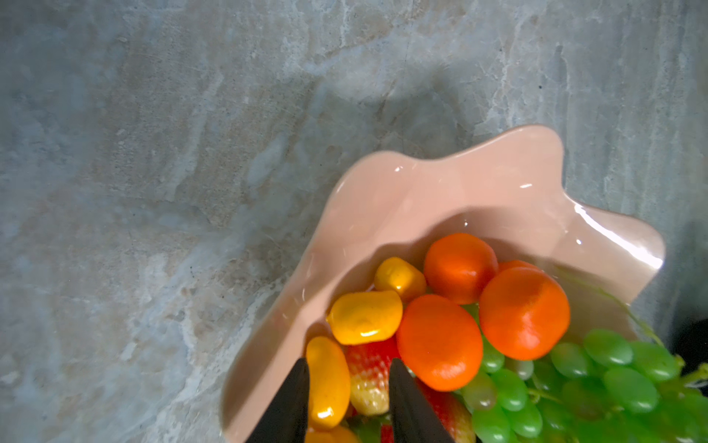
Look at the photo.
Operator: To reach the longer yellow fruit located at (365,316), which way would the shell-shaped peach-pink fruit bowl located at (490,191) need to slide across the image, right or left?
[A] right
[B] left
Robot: B
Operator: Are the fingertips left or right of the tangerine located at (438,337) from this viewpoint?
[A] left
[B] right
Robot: A
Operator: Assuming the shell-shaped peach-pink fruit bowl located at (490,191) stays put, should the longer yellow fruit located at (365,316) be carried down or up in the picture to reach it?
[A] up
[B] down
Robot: A
